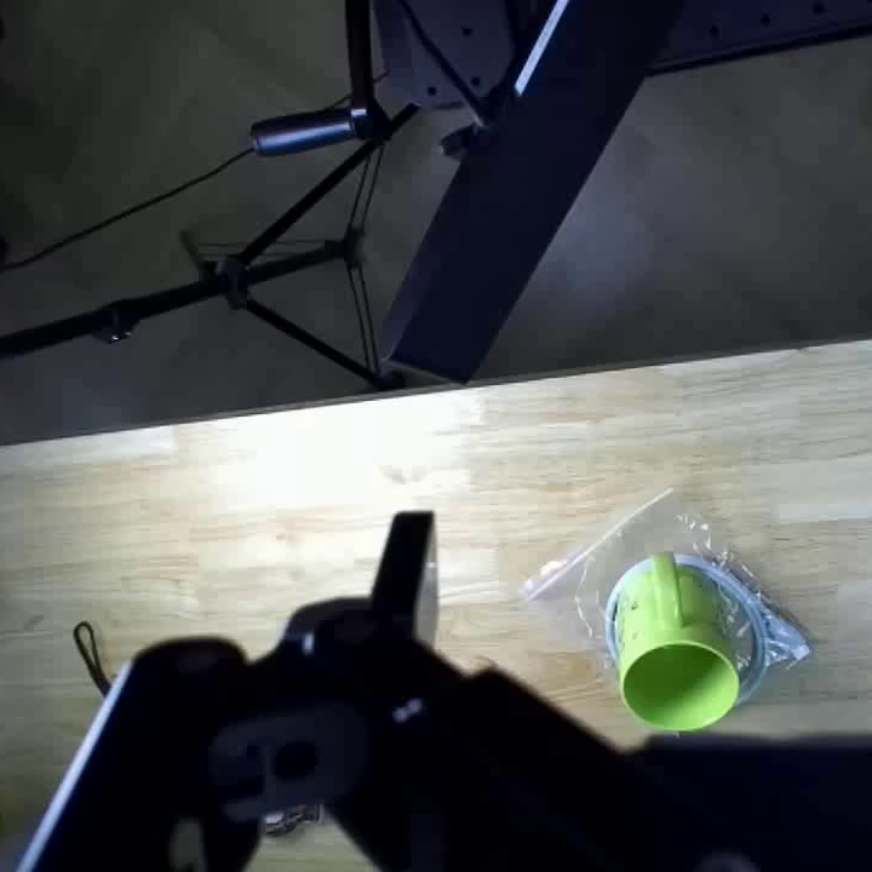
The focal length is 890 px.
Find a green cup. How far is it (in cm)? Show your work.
Position in the image: (678, 673)
Opposite edges: (618, 655), (721, 631)
Span in the image = sqrt((721 - 618)**2 + (655 - 631)**2) = 106 px
True span ~ 7.6 cm
Distance = focal length * true span / span in the image = 890 * 7.6 / 106 = 63.8 cm
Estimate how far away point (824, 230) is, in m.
1.294
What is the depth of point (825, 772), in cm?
9.2
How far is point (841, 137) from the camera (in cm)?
125.5
